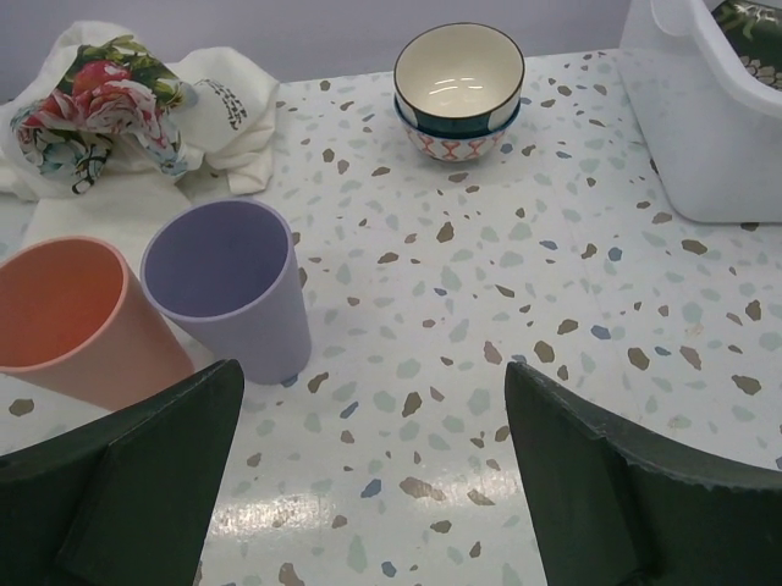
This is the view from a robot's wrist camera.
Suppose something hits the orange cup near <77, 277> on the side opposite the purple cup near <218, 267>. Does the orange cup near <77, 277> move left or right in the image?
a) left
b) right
b) right
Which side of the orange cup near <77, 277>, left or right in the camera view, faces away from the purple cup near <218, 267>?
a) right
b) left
b) left
